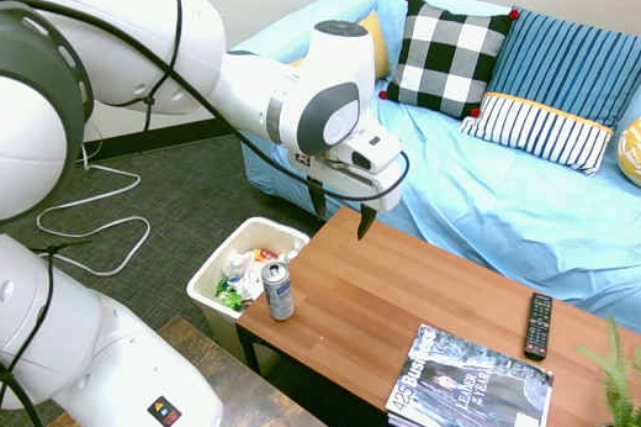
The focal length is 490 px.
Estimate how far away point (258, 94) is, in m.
0.579
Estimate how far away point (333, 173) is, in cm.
75.3
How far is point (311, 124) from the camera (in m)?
0.557
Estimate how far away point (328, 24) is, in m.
0.599
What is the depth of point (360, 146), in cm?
67.0
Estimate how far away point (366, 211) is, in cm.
76.8
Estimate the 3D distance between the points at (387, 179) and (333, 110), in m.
0.161
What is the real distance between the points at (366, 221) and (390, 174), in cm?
11.8
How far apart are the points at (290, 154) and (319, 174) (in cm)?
6.3
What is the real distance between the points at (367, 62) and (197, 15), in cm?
29.9
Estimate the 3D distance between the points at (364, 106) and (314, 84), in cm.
11.0
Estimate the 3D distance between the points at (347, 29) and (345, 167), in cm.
20.5
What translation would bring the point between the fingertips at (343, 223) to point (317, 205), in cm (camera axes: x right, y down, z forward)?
-4.5, -3.2, -0.4
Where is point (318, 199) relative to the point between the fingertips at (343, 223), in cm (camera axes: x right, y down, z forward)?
-4.3, -4.2, -1.7
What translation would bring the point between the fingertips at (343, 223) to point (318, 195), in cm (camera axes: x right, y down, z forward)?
-4.2, -4.7, -2.4
